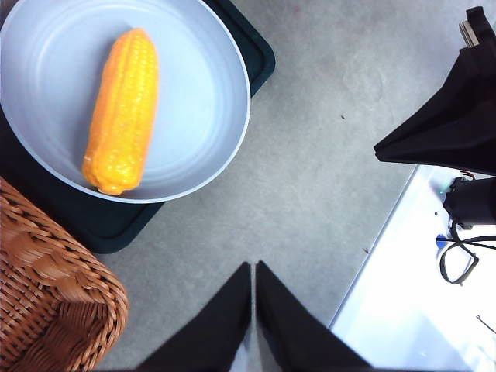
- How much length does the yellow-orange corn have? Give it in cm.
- 14.1 cm
